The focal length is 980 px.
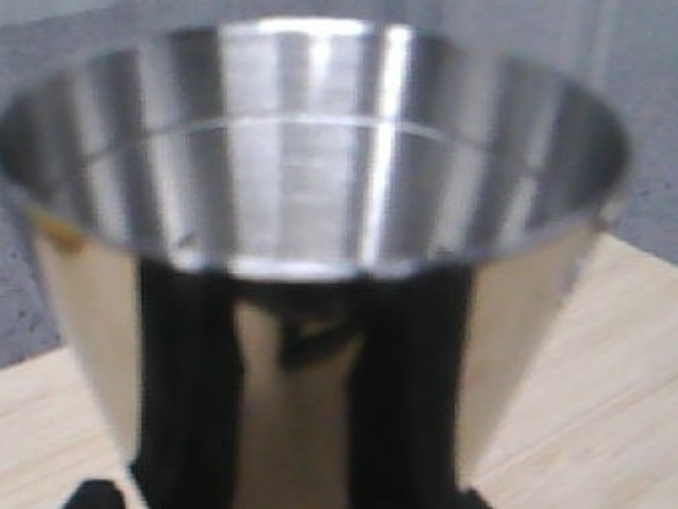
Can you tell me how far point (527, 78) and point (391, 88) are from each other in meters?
0.013

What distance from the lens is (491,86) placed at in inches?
3.34

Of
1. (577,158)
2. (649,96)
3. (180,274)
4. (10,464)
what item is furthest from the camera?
(649,96)

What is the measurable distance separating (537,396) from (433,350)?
0.184 meters

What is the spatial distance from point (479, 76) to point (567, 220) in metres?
0.025

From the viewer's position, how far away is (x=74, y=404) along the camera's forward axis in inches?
8.94

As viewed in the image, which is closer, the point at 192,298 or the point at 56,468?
the point at 192,298

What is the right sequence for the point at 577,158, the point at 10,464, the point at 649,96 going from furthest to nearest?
the point at 649,96 → the point at 10,464 → the point at 577,158

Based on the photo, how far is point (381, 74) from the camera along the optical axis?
90 millimetres

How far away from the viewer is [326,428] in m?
0.064

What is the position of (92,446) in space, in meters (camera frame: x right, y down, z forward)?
(-0.055, 0.042, 0.215)

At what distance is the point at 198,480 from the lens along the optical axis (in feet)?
0.229

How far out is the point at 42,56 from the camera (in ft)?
1.630

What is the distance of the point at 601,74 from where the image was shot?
0.501m

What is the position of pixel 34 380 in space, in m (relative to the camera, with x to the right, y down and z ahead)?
(-0.074, 0.030, 0.234)

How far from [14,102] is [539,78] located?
0.042 metres

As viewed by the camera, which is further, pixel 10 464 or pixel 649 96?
pixel 649 96

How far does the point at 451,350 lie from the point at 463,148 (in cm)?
2.9

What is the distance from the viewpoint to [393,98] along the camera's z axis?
90mm

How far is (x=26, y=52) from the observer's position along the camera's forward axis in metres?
0.502

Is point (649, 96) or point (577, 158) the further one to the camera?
point (649, 96)

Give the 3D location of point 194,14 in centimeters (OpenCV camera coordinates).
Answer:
(-8.5, -14.0, 57.5)
